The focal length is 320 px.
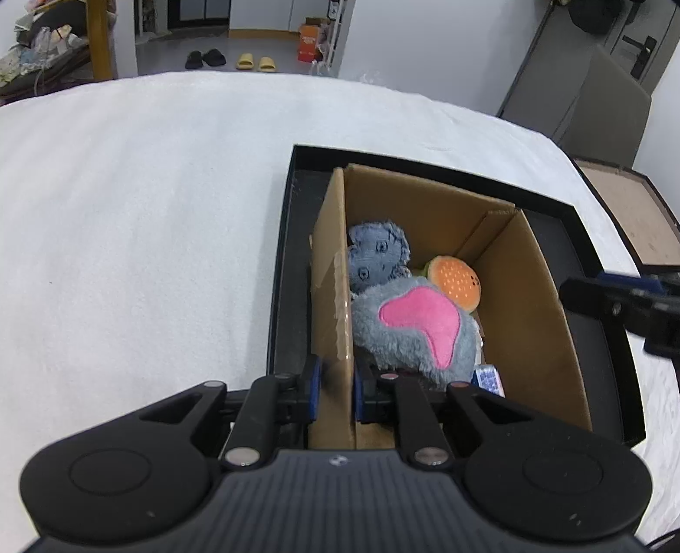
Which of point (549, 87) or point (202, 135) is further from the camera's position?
point (549, 87)

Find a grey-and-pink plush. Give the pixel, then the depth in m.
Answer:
(417, 332), 0.166 m

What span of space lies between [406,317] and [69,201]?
0.378 metres

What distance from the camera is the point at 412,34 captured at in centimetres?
113.2

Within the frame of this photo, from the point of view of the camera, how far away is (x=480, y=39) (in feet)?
3.672

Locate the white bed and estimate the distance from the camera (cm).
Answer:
(146,239), 26.2 cm

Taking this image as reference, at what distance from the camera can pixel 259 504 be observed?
0.145 ft

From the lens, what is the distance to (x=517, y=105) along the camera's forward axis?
1.301 m

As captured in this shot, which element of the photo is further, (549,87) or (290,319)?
(549,87)

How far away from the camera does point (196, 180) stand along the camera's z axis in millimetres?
320

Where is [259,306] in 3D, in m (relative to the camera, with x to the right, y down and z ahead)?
(-0.063, 0.024, 0.248)

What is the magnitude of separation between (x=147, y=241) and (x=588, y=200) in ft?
2.358

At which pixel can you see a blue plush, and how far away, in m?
(378, 258), 0.235 m

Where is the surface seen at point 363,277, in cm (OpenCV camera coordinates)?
(1.7, 0.1, 23.7)

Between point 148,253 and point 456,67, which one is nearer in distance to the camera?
point 148,253

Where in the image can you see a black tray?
(282, 273)

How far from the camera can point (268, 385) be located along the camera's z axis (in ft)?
0.315

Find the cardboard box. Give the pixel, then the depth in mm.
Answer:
(527,299), 211 mm

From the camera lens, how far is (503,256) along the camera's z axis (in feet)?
0.800

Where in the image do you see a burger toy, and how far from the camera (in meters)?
[456,282], 0.243 meters

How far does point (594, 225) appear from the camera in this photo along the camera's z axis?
44.2cm

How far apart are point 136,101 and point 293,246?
0.428m

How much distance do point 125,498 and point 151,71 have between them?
2.200m
